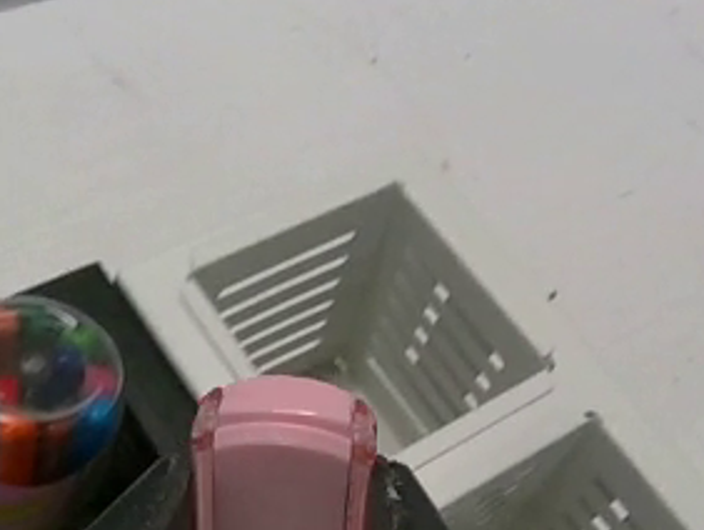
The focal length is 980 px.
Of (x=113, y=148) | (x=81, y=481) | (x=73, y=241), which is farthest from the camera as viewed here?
(x=113, y=148)

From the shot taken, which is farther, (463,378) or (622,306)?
(622,306)

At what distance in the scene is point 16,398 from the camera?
21.1cm

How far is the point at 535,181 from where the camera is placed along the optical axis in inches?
19.95

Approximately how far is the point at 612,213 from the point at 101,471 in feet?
1.122

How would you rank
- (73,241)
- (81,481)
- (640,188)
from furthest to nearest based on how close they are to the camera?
1. (640,188)
2. (73,241)
3. (81,481)

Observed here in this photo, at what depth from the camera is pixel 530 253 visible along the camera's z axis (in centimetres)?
47.7

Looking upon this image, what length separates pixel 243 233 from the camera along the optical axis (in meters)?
0.284

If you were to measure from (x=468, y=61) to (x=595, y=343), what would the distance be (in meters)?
0.182

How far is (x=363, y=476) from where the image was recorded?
0.457 feet

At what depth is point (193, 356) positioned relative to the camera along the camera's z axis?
10.13 inches

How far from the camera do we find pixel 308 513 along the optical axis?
13.9 cm

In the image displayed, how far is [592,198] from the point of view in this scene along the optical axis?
50.8 cm

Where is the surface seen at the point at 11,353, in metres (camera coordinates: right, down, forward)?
(-0.078, 0.020, 0.220)

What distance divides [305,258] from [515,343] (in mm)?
69

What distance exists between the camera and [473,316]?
301 mm

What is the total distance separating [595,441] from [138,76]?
315mm

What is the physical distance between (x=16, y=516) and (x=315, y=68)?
0.346m

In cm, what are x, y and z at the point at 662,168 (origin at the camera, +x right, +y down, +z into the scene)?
(16.4, -5.0, 53.1)

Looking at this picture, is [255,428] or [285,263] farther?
[285,263]

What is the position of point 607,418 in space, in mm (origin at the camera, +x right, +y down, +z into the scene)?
(71, 43, 271)

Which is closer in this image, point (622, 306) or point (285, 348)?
point (285, 348)

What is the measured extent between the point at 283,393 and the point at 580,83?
45.6 cm
